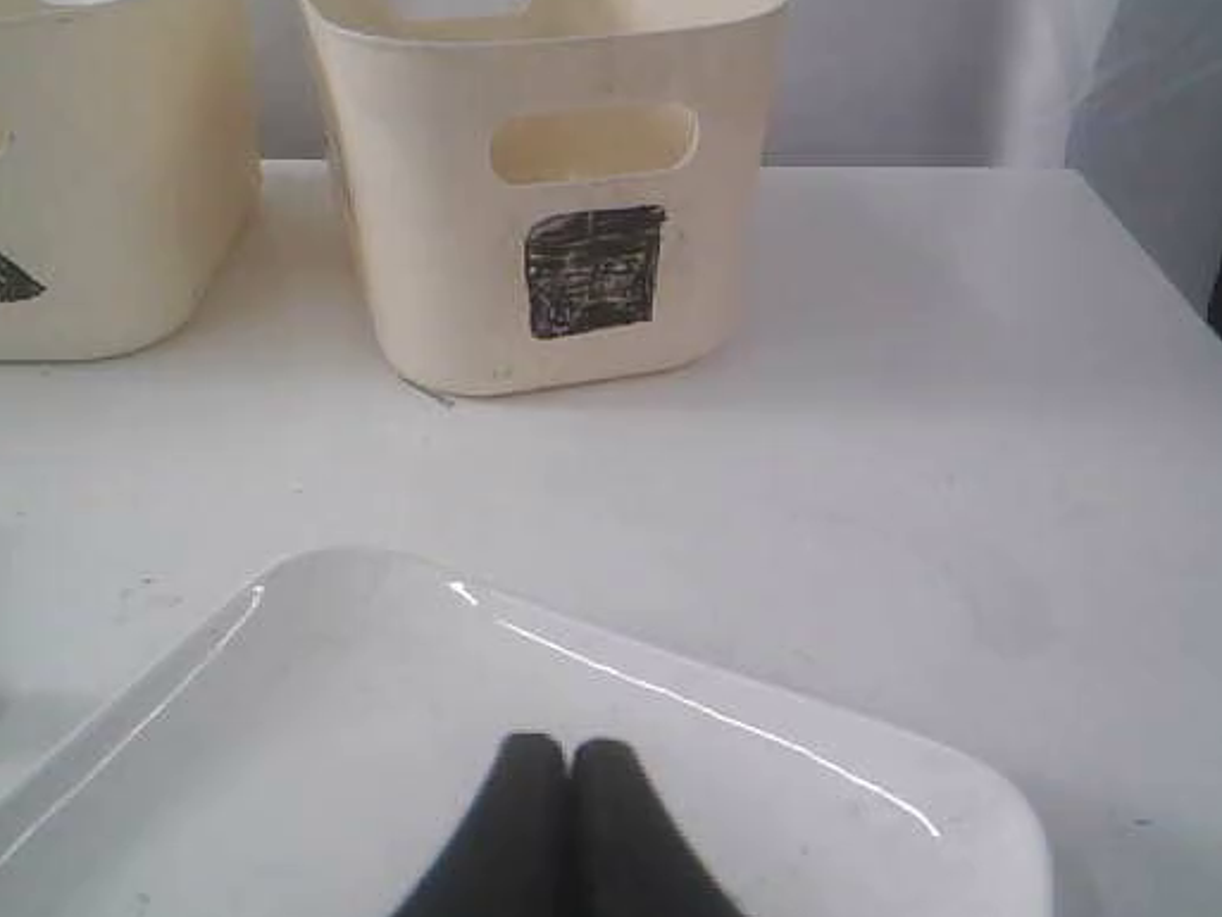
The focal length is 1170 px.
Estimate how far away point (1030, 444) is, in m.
0.472
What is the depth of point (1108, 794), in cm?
33.1
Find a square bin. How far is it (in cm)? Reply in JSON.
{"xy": [544, 184], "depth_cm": 44.0}
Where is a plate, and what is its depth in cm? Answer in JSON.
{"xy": [284, 789], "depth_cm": 33.8}
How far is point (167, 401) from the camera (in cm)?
51.6
